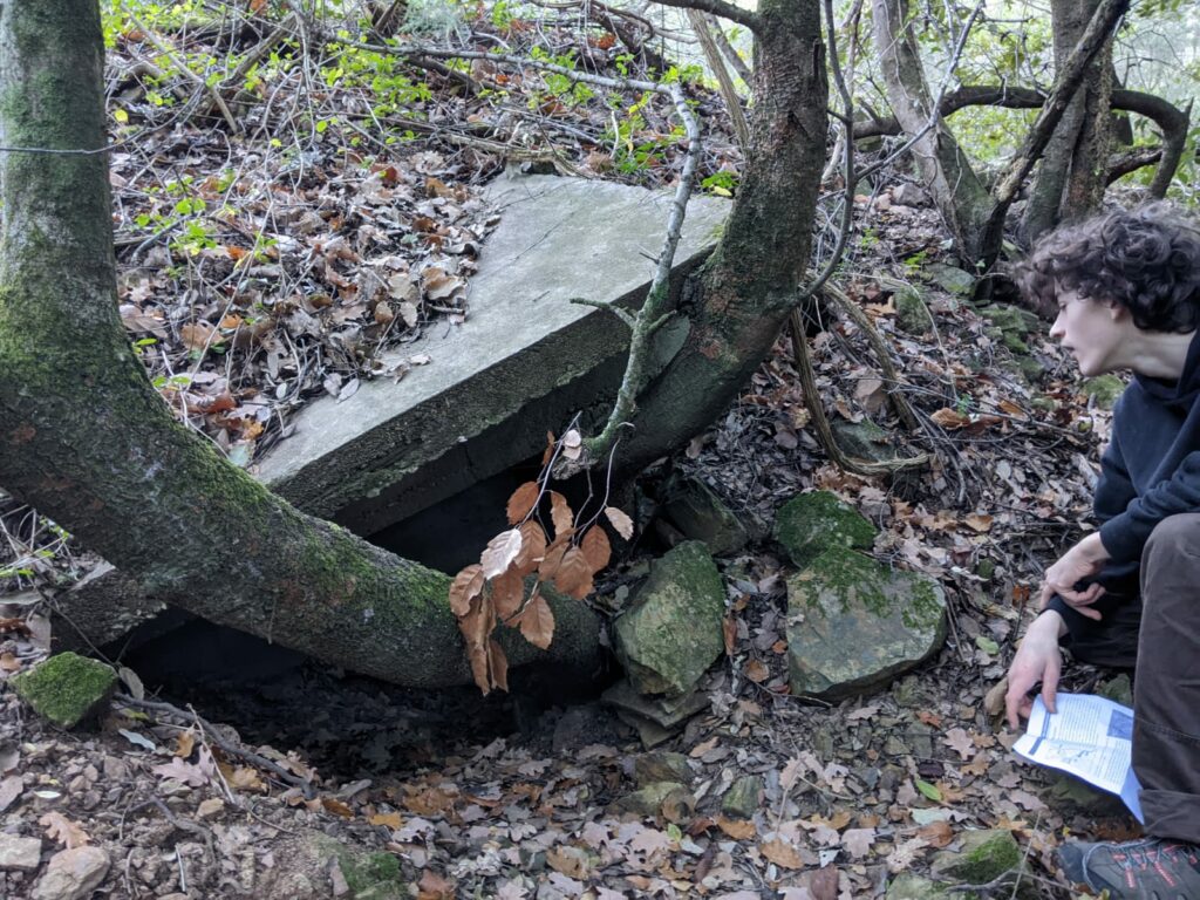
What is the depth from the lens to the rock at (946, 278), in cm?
539.5
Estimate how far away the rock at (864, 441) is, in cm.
414.1
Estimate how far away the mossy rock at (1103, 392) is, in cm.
468.0
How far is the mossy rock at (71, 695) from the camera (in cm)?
241.2
